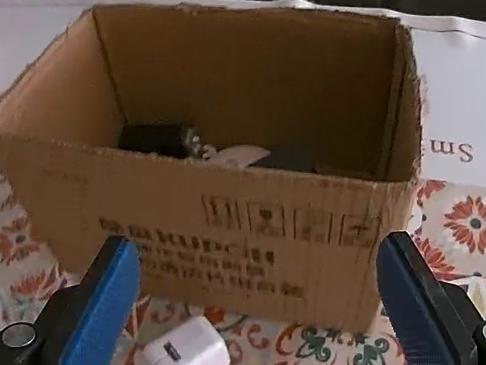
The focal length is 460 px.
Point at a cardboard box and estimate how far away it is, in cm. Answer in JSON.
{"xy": [255, 241], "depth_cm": 22.5}
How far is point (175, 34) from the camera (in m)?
0.332
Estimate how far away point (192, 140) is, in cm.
38.1
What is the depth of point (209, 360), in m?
0.244
